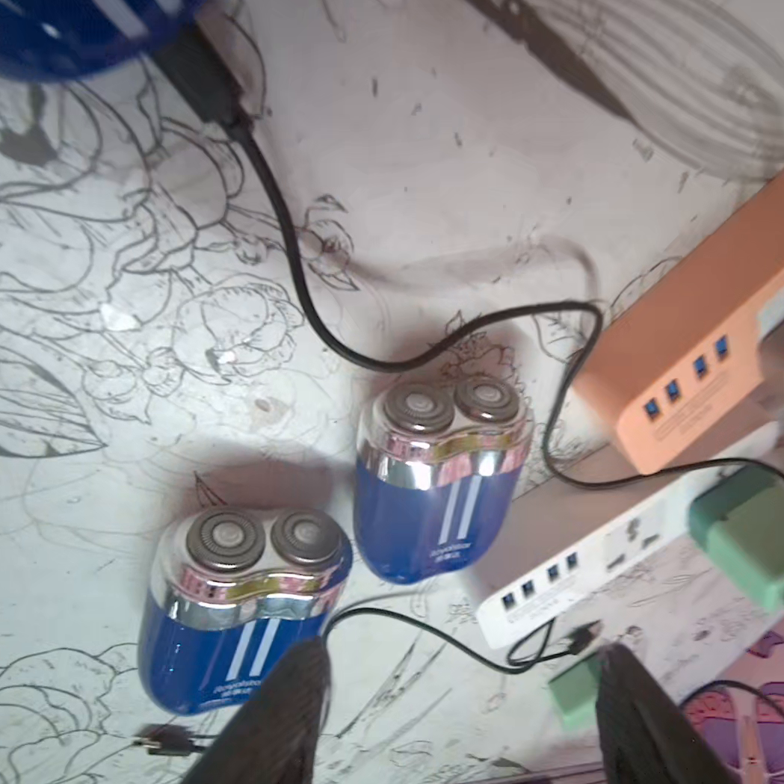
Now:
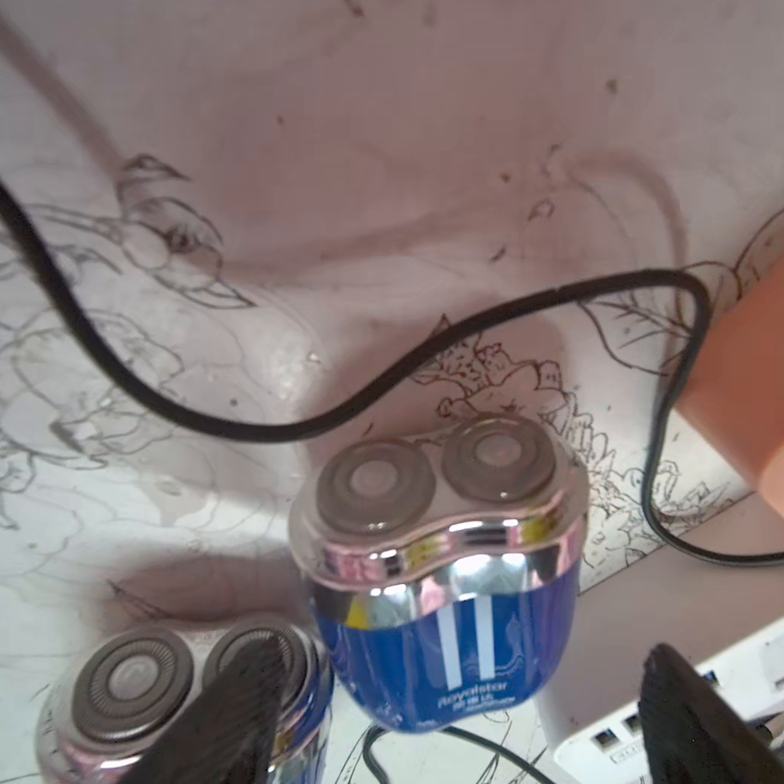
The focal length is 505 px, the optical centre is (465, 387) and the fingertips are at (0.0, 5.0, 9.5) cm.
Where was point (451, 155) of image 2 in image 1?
[485, 223]
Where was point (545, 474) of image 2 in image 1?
[514, 409]
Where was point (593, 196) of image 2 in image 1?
[549, 255]
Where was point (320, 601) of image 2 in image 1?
[378, 472]
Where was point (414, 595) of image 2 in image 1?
[436, 471]
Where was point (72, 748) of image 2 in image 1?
[191, 571]
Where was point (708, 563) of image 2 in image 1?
[576, 488]
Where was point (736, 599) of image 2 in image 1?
[591, 508]
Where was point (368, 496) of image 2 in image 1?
[417, 411]
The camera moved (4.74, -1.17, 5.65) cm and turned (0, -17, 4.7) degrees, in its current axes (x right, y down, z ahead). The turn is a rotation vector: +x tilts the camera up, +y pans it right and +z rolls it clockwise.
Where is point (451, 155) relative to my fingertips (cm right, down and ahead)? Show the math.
In image 1: (485, 223)
Lens distortion: small
With the camera's turn undone = (485, 223) rotated by (0, 17, -4.7) degrees = (627, 207)
Disparity in x = 627 - 451 = 176 px
Pixels from centre = 627 - 465 = 162 px
Depth = (focal length * move right - pixels from centre * move ahead) / disparity = (505 * 4.74 - 162 * 5.65) / 176 = (2393.7 - 915.3) / 176 = 1478.4 / 176 = 8.4 cm
Right of the camera ≈ -0.2 cm
Down from the camera ≈ -3.6 cm
Offset = (right, down, depth) - fingertips = (-0.2, -3.6, 8.4) - (0.0, 5.0, 9.5) = (-0.2, -8.6, -1.1) cm
If I closed now, would that point be between the fingertips? no
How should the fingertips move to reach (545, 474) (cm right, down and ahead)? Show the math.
In image 1: (514, 409)
Lens distortion: small
With the camera's turn undone = (514, 409) rotated by (0, 17, -4.7) degrees = (676, 400)
Disparity in x = 676 - 545 = 131 px
Pixels from centre = 676 - 465 = 211 px
Depth = (focal length * move right - pixels from centre * move ahead) / disparity = (505 * 4.74 - 211 * 5.65) / 131 = (2393.7 - 1192.15) / 131 = 1201.55 / 131 = 9.2 cm
Right of the camera = (x - centre x) * depth / focal length = (545 - 465) * 9.2 / 505 = 1.5 cm
Down from the camera = (y - centre y) * depth / focal length = (474 - 387) * 9.2 / 505 = 1.6 cm
Offset = (right, down, depth) - fingertips = (1.5, 1.6, 9.2) - (0.0, 5.0, 9.5) = (1.5, -3.4, -0.3) cm
If I closed now, would that point be between the fingertips? no
